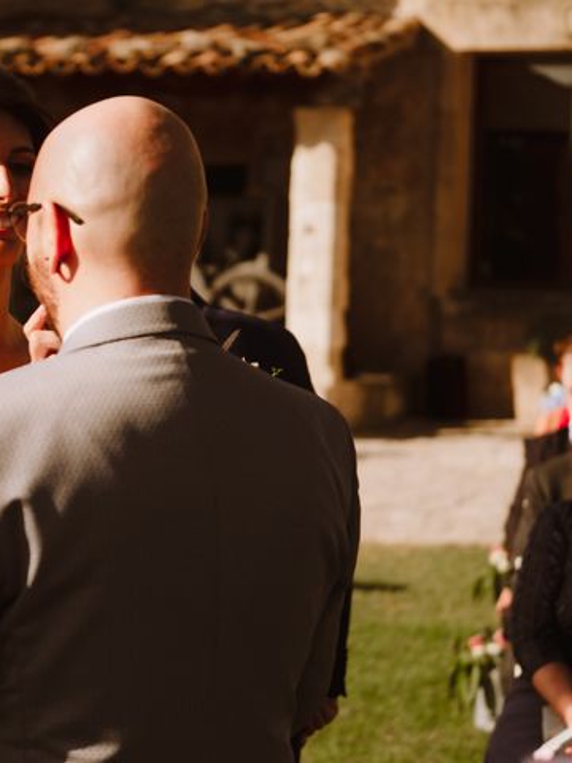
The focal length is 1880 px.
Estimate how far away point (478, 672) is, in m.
6.500
